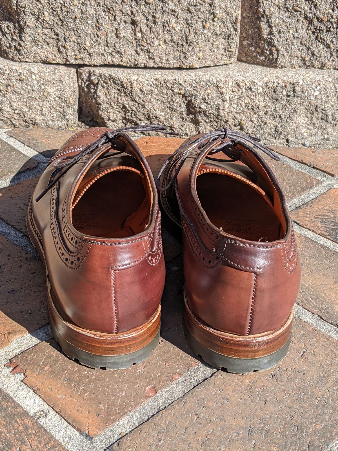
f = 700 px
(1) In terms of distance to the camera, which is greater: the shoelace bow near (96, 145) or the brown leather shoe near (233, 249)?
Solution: The shoelace bow
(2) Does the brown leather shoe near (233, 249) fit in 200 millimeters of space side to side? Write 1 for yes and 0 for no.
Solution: 1
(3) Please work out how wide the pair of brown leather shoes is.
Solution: Roughly 223 millimeters
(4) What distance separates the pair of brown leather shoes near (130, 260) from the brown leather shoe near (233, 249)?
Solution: Roughly 77 millimeters
